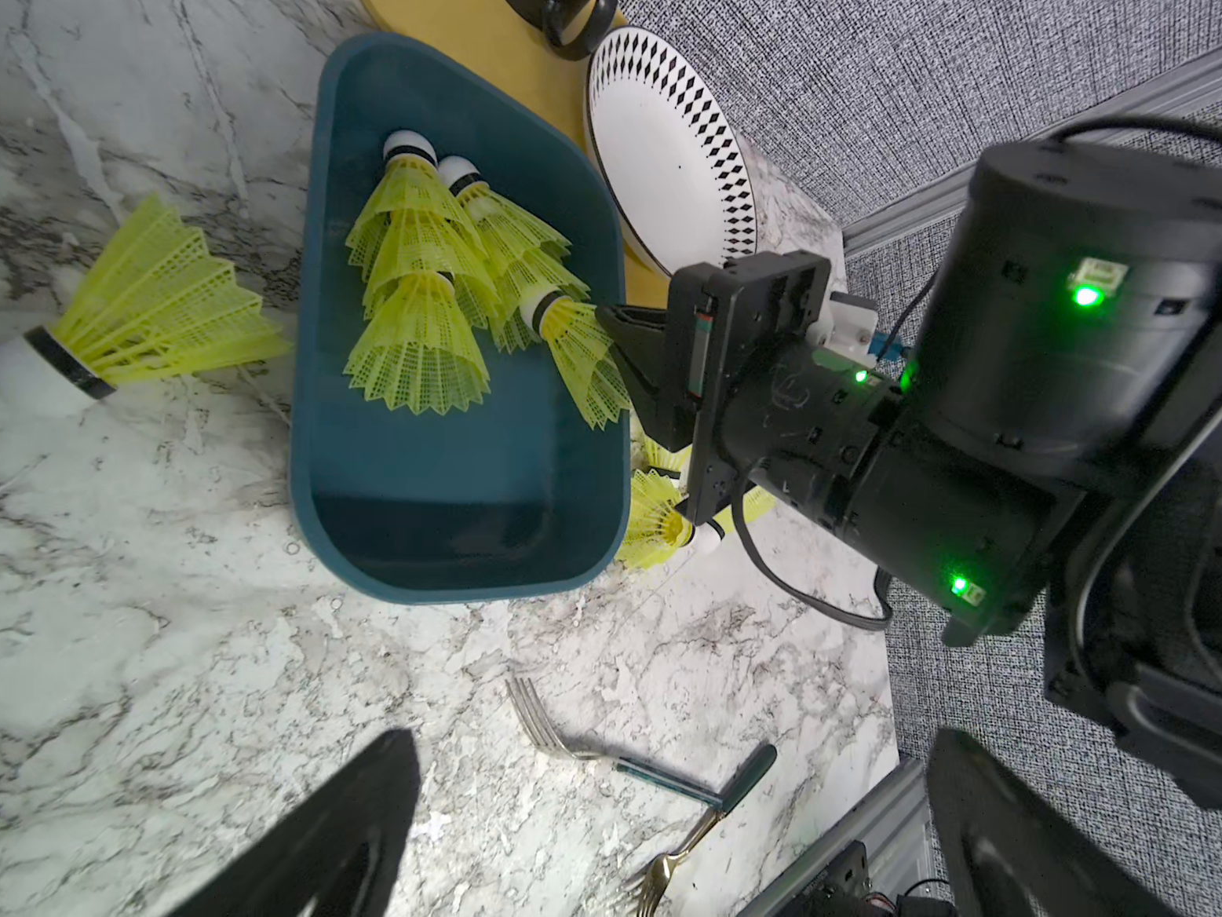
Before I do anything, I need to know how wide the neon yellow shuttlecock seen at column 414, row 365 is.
It's about 57 mm across.
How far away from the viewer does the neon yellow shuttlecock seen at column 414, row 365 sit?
Looks like 250 mm.
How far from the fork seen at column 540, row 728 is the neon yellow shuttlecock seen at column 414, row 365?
They're about 201 mm apart.
